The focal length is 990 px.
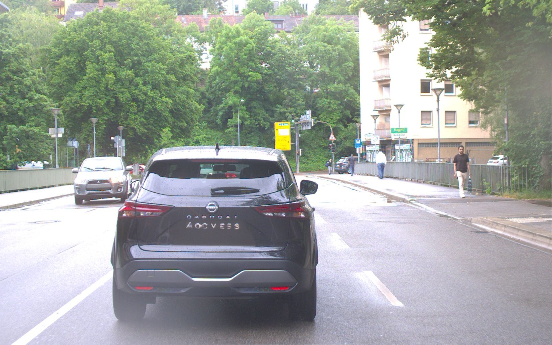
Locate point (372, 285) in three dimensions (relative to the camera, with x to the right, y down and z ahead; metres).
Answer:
(1.16, 1.37, 11.69)

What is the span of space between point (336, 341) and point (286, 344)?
1.43ft

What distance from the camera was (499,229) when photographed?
1989 cm

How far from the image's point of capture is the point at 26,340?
8.22 meters

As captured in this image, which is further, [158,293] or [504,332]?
[504,332]

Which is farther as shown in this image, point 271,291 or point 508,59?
point 508,59

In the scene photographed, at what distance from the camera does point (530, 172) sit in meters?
31.3

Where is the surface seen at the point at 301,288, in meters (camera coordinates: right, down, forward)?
(0.22, 0.96, 7.95)

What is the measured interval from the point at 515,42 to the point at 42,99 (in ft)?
172

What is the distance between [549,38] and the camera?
30.4m

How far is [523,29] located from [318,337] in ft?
79.8

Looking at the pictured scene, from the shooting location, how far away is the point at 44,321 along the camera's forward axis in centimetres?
910

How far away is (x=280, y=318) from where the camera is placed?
319 inches

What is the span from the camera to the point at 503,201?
96.9 ft

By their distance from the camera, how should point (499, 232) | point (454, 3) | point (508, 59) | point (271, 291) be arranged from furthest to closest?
point (454, 3) → point (508, 59) → point (499, 232) → point (271, 291)

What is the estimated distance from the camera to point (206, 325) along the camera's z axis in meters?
7.86

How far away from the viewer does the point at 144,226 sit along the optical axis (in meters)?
7.96

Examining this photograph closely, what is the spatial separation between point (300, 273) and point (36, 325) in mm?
2635

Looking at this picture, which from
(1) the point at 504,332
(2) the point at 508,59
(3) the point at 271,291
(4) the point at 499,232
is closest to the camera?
(3) the point at 271,291

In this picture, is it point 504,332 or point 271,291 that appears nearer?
point 271,291

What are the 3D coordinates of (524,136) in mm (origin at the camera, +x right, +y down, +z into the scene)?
(8155, -1046, 32127)

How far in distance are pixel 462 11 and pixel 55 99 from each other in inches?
2052

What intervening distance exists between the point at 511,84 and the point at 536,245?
1527 centimetres
